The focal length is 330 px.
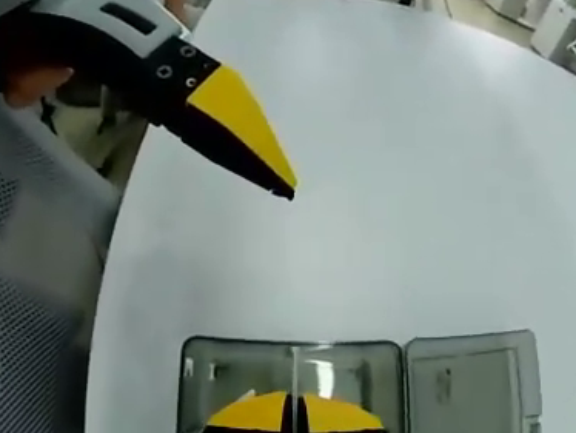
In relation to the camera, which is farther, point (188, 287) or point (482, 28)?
point (482, 28)

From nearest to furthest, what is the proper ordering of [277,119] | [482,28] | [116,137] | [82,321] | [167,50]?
[167,50] → [82,321] → [277,119] → [116,137] → [482,28]

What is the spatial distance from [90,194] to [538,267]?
40.7 cm

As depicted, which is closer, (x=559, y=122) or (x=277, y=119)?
(x=277, y=119)

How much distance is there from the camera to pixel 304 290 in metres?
0.22

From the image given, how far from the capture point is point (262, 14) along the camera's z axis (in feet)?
1.48

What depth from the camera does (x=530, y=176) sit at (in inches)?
12.21

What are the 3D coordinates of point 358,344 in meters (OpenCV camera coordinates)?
(0.037, 0.067, 0.159)

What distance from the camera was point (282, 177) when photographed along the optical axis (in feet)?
0.36

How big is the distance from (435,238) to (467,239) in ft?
0.11

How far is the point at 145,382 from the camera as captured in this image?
0.18 m

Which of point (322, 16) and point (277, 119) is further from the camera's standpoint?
point (322, 16)

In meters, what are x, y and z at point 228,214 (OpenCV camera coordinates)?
(-0.046, -0.002, 0.250)

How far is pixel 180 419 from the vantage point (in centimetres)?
13.2

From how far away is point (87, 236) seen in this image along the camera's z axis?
22.6 cm

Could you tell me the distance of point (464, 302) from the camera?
0.22 meters

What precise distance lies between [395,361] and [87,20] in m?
0.22

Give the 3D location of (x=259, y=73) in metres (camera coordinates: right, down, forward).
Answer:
(-0.033, -0.168, 0.354)

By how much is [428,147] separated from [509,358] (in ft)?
0.72

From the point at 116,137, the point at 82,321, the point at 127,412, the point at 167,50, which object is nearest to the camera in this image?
the point at 167,50

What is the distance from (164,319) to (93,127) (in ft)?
4.96

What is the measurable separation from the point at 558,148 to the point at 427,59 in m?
0.24

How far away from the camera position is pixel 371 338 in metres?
0.20
